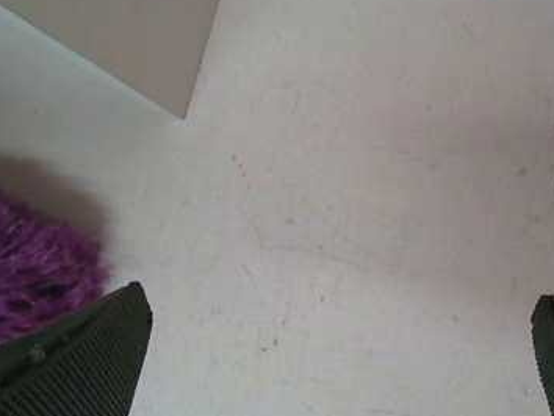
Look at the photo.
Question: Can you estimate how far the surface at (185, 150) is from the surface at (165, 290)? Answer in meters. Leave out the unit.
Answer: 0.072

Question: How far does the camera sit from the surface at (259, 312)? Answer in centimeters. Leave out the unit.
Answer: 28.1

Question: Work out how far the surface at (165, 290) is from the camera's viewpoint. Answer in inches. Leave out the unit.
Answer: 12.2

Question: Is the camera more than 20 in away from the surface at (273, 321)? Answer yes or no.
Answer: no

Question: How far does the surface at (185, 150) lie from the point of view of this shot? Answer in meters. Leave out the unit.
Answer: 0.326

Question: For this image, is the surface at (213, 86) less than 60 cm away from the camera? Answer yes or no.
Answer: yes

